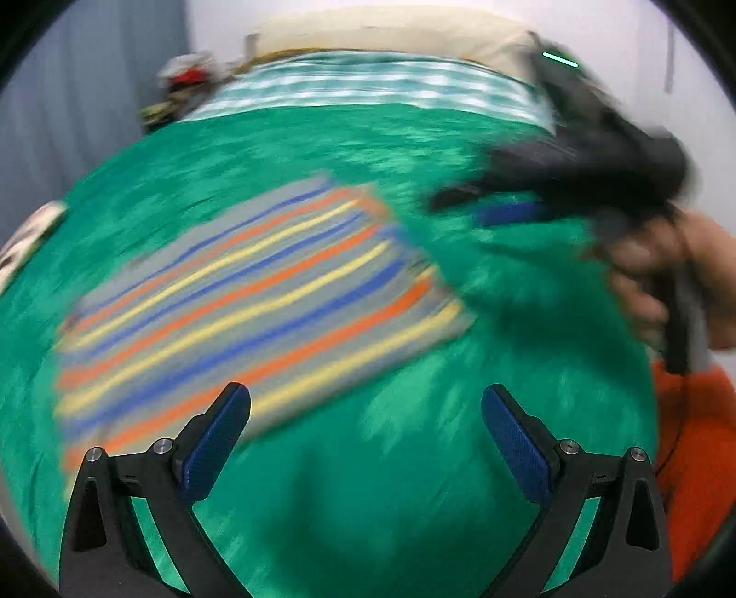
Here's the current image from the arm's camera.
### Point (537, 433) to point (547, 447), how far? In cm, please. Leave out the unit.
0.7

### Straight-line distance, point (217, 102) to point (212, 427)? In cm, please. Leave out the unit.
157.5

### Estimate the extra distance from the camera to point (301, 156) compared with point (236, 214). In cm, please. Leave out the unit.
12.1

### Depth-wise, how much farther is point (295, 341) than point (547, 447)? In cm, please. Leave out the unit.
13.0

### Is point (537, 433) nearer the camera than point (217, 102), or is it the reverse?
point (537, 433)

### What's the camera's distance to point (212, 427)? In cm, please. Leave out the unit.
7.4

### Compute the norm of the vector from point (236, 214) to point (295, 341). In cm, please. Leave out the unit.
19.3

